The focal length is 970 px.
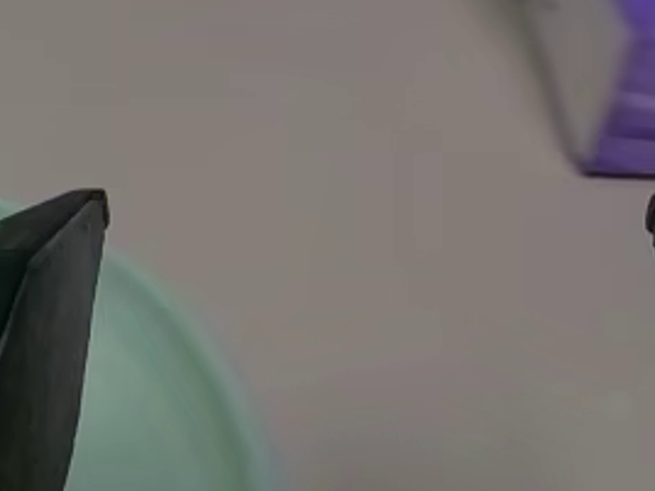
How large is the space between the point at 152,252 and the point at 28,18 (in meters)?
0.120

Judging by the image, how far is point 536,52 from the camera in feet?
1.117

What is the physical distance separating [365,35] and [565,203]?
0.321ft

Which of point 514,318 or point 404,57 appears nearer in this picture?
point 514,318

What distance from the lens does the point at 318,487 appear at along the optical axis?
0.746ft

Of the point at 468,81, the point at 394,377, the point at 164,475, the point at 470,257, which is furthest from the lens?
the point at 468,81

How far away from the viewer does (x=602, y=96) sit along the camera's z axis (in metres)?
0.281

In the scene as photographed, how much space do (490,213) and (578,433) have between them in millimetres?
72

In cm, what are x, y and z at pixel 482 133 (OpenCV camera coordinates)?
(5.1, -3.7, 31.1)

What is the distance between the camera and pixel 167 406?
213 mm

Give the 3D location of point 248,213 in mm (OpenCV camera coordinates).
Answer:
(-23, -10, 280)

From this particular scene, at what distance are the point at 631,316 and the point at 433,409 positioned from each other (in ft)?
0.213

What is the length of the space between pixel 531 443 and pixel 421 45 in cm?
15.5

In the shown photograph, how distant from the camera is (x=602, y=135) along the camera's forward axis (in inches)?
11.28

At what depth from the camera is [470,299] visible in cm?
26.6

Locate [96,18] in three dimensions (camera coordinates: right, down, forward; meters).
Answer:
(-0.083, -0.082, 0.334)

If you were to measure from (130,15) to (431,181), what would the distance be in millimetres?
128

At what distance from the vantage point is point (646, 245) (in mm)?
284

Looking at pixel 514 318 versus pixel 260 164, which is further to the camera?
pixel 260 164

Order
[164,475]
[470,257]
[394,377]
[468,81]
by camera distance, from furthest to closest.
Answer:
[468,81]
[470,257]
[394,377]
[164,475]

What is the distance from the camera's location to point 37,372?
95 millimetres

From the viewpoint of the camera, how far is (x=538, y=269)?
27.5 centimetres

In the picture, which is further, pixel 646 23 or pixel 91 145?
pixel 91 145
